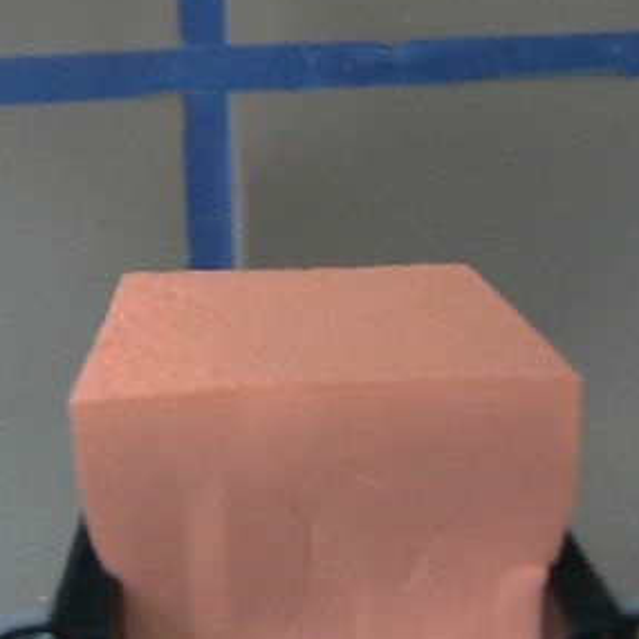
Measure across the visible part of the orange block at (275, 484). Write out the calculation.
Real size ≈ 6.0 cm
Opposite edges: (81, 484), (572, 484)
Size in the image = 572 − 81 = 491 px
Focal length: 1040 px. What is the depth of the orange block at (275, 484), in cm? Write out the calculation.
Distance from the camera = focal length × real size / size in the image = 1040 × 6.0 / 491 = 12.7 cm
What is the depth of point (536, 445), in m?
0.13
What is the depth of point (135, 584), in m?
0.13
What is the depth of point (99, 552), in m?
0.13
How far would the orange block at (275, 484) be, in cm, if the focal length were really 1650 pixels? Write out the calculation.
Distance from the camera = focal length × real size / size in the image = 1650 × 6.0 / 491 = 20.2 cm
